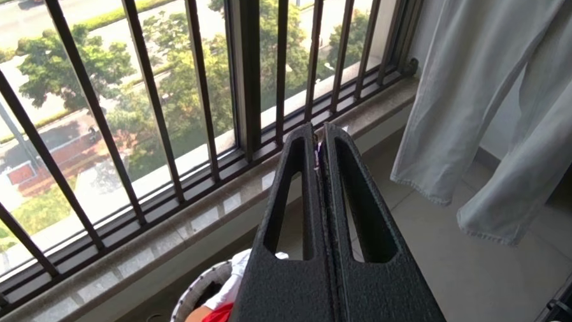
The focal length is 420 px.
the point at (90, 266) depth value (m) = 1.20
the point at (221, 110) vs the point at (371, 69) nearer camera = point at (221, 110)
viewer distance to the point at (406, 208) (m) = 1.68
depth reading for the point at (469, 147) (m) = 1.07
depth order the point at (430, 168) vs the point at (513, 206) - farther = point at (430, 168)
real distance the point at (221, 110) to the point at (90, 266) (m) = 0.59
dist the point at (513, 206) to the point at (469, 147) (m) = 0.17
